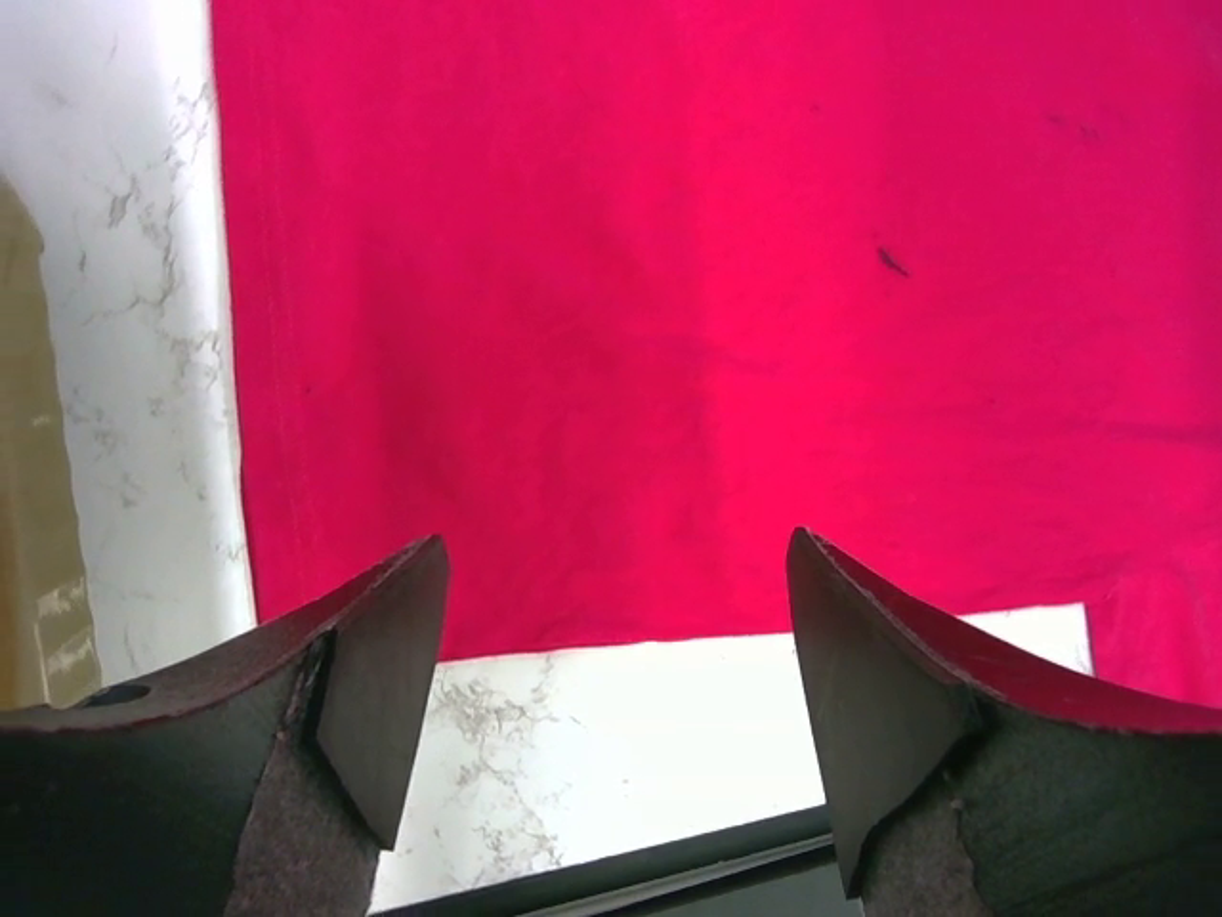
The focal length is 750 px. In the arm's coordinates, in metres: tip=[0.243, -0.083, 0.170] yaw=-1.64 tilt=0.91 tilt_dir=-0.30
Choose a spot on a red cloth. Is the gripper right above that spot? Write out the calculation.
Red cloth: at (638, 287)
Spot straight below the gripper: (504, 505)
Gap right in the picture ≈ 0.056 m
Gap up in the picture ≈ 0.091 m
Picture right, in the arm's axes = (cos(yaw), sin(yaw)) = (cos(-1.64), sin(-1.64)) = (-0.069, -0.998)
Picture up, in the arm's axes = (-sin(yaw), cos(yaw)) = (0.998, -0.069)
Move = gap right × picture right + gap up × picture up = 0.056 × (-0.069, -0.998) + 0.091 × (0.998, -0.069) = (0.087, -0.062) m
New position = tip + move = (0.243, -0.083) + (0.087, -0.062) = (0.330, -0.145) m
Distance to move = √(0.087² + (-0.062)²) = 0.107 m
Lined up (within 0.02 m)? 0.107 ≥ 0.02, so no
